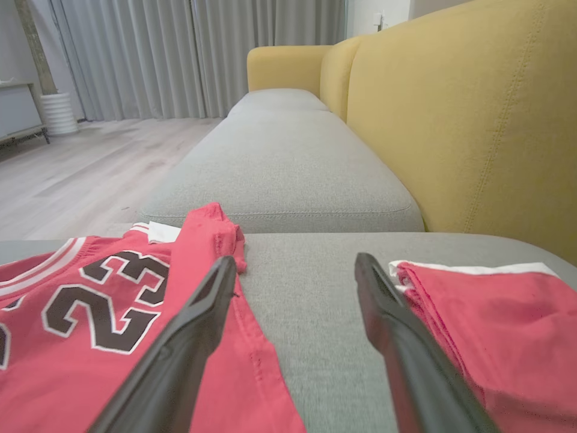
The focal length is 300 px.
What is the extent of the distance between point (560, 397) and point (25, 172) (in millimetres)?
2562

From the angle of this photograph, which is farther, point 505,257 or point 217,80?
point 217,80

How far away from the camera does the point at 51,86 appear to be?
9.174 ft

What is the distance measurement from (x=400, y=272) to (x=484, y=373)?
105 millimetres

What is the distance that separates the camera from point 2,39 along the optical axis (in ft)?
7.98

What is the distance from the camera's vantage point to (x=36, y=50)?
265.0 centimetres

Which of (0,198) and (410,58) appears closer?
(410,58)

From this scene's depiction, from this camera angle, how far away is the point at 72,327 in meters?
0.22

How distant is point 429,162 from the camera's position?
0.58 meters

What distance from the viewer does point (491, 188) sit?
18.07 inches

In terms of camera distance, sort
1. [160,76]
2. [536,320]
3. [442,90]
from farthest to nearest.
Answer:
[160,76], [442,90], [536,320]

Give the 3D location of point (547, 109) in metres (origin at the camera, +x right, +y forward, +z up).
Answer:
(0.347, 0.392, 0.144)

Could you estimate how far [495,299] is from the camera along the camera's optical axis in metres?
0.20

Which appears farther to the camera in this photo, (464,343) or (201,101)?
(201,101)

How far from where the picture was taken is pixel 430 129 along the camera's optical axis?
1.912 ft

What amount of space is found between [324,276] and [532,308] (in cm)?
16.6

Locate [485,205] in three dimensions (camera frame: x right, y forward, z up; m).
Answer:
(0.317, 0.472, 0.017)

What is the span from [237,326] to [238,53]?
11.925 feet

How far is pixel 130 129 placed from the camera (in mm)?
3022

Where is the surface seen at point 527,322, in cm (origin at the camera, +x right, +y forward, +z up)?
(16.7, 19.5, -7.3)

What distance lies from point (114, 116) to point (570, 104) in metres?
4.14

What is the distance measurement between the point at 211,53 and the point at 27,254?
11.464ft

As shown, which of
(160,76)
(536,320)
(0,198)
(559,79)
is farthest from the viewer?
(160,76)
